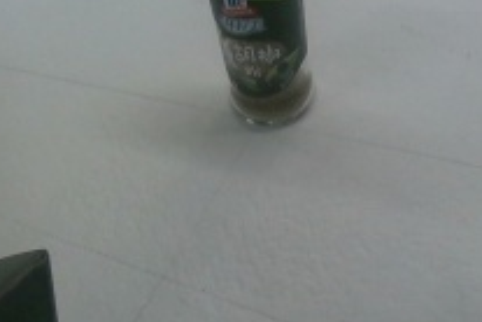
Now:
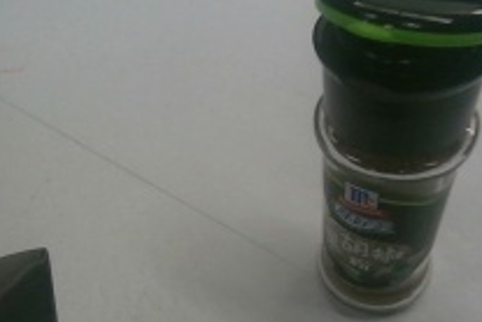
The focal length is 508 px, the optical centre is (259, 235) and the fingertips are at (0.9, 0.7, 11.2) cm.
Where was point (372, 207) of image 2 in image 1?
[244, 6]
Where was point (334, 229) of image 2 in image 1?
[228, 48]
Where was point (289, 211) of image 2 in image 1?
[201, 75]
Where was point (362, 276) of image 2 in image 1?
[258, 84]
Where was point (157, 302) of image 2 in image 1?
[111, 157]
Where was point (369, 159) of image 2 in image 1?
out of view
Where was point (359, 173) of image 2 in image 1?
out of view
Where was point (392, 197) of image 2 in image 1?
out of view
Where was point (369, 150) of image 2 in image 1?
out of view
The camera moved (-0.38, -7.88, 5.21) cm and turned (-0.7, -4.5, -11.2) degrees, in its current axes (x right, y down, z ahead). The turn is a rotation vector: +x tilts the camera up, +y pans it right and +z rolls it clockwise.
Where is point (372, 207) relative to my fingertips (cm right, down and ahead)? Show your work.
Same point in image 1: (244, 6)
Lens distortion: small
With the camera's turn undone = (244, 6) rotated by (0.7, 4.5, 11.2) degrees = (330, 3)
Disparity in y = 3 - 207 = -204 px
Pixels from centre = 3 - 235 = -232 px
Depth = (focal length × move down - pixels from centre × move ahead) / disparity = (508 × (-7.88) - (-232) × 5.21) / (-204) = (-4003.04 - (-1208.72)) / (-204) = -2794.32 / (-204) = 13.7 cm
Right of the camera = (x - centre x) × depth / focal length = (372 - 259) × 13.7 / 508 = 3.0 cm
Down from the camera = (y - centre y) × depth / focal length = (207 - 235) × 13.7 / 508 = -0.8 cm
From the fingertips = (right, down, depth) - fingertips = (3.0, -0.8, 13.7) - (0.9, 0.7, 11.2) = (2.1, -1.5, 2.5) cm
Would closing now pinch that exact spot? no
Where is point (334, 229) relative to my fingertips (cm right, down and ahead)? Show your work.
Same point in image 1: (228, 48)
Lens distortion: small
With the camera's turn undone = (228, 48) rotated by (0.7, 4.5, 11.2) degrees = (305, 42)
Disparity in y = 42 - 229 = -187 px
Pixels from centre = 42 - 235 = -193 px
Depth = (focal length × move down - pixels from centre × move ahead) / disparity = (508 × (-7.88) - (-193) × 5.21) / (-187) = (-4003.04 - (-1005.53)) / (-187) = -2997.51 / (-187) = 16.0 cm
Right of the camera = (x - centre x) × depth / focal length = (334 - 259) × 16.0 / 508 = 2.4 cm
Down from the camera = (y - centre y) × depth / focal length = (229 - 235) × 16.0 / 508 = -0.2 cm
From the fingertips = (right, down, depth) - fingertips = (2.4, -0.2, 16.0) - (0.9, 0.7, 11.2) = (1.5, -0.9, 4.8) cm
Would closing now pinch that exact spot? no
